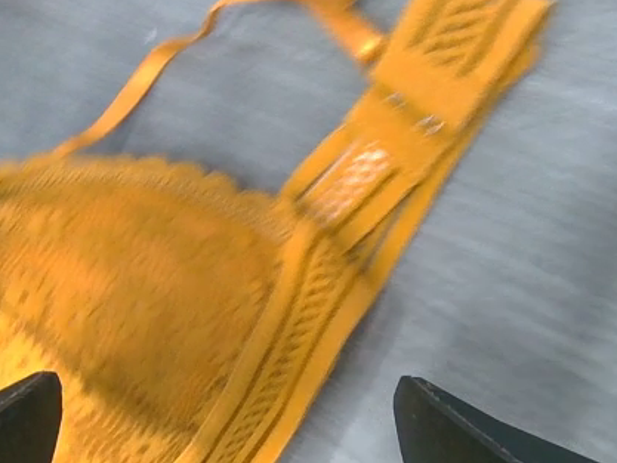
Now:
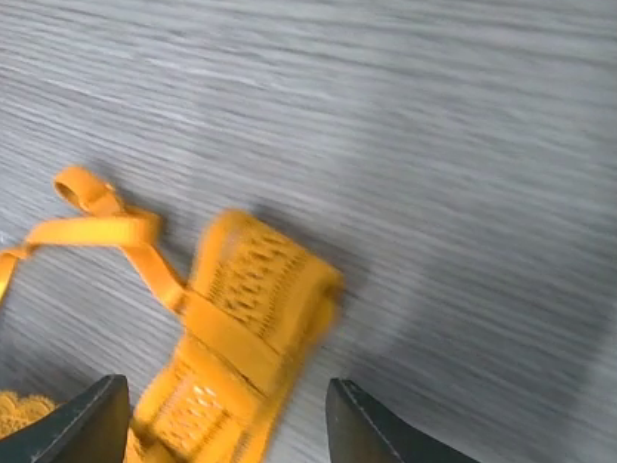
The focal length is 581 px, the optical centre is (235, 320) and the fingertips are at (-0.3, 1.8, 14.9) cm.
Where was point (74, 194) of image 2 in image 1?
out of view
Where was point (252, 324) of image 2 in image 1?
[454, 64]
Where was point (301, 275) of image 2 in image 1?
[523, 0]
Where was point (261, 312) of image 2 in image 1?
[468, 48]
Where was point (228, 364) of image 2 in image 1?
[414, 113]
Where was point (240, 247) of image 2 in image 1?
out of view
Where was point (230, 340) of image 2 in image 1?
[423, 85]
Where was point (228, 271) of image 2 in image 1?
[442, 9]
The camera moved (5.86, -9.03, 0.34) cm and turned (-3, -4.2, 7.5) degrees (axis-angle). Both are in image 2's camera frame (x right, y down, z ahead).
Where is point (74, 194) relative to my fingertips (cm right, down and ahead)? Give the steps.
Same point in image 1: out of view, so can't triangulate
Depth ≈ 18.5 cm
Right of the camera = (x − centre x) × depth ÷ focal length = (74 − 235) × 18.5 ÷ 581 = -5.1 cm
Down from the camera = (y − centre y) × depth ÷ focal length = (194 − 320) × 18.5 ÷ 581 = -4.0 cm
Offset = (right, down, depth) − fingertips = (-5.1, -4.0, 18.5) − (-0.3, 1.8, 14.9) = (-4.8, -5.8, 3.6) cm
Between the fingers? no
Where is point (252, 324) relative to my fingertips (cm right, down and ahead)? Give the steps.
Same point in image 1: (454, 64)
Lens distortion: small
Corrected for the turn = (454, 64) rotated by (3, 4.2, -7.5) degrees = (471, -13)
Shift in y = -13 − 324 = -337 px
Pixels from centre = -13 − 320 = -333 px
Depth = (focal length × move down − pixels from centre × move ahead) ÷ shift = (581 × (-9.03) − (-333) × 0.34) ÷ (-337) = (-5246.43 − (-113.22)) ÷ (-337) = -5133.21 ÷ (-337) = 15.2 cm
Right of the camera = (x − centre x) × depth ÷ focal length = (252 − 235) × 15.2 ÷ 581 = 0.4 cm
Down from the camera = (y − centre y) × depth ÷ focal length = (324 − 320) × 15.2 ÷ 581 = 0.1 cm
Offset = (right, down, depth) − fingertips = (0.4, 0.1, 15.2) − (-0.3, 1.8, 14.9) = (0.7, -1.7, 0.3) cm
Between the fingers? no
